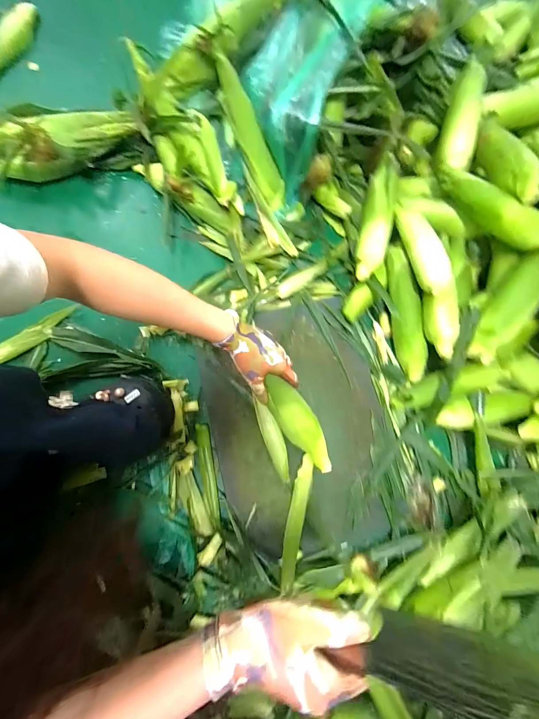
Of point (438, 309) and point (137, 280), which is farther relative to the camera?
point (438, 309)

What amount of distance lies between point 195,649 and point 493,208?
2.205ft

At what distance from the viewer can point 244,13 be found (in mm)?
481

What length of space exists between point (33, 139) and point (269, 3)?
463 mm

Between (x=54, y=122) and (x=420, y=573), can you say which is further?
(x=54, y=122)

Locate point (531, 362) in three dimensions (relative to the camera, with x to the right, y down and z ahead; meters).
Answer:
(0.492, 0.005, 0.548)

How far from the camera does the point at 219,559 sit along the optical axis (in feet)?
1.635

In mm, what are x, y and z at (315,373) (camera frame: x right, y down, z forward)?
(88, 26, 554)

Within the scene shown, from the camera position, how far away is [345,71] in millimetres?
491

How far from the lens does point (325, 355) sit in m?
0.558

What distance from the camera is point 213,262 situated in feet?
1.903

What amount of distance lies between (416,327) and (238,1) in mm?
625

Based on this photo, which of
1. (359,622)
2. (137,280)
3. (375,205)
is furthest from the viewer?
(375,205)

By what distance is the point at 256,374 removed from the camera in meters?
0.427

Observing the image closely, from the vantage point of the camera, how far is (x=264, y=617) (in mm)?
256

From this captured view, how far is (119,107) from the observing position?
600 millimetres

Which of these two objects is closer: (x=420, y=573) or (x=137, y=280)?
(x=137, y=280)

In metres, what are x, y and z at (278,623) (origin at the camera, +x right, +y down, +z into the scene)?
(0.007, 0.226, 0.250)

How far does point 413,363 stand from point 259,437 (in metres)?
0.317

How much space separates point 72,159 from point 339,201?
1.723 ft

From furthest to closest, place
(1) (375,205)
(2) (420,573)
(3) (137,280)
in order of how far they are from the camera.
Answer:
(1) (375,205) > (2) (420,573) > (3) (137,280)

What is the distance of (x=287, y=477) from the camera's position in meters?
0.490

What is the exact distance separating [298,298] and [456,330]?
27.2cm
